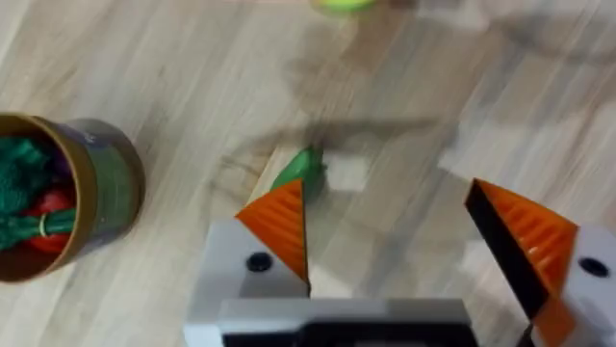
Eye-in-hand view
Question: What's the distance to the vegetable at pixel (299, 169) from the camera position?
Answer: Approximately 12.3 inches.

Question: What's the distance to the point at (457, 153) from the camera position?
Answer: Approximately 12.9 inches.

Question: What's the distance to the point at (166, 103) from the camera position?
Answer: Approximately 14.4 inches.

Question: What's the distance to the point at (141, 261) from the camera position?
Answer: Approximately 14.8 inches.

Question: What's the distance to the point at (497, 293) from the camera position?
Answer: Approximately 12.8 inches.

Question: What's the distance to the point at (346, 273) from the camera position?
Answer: Approximately 13.6 inches.

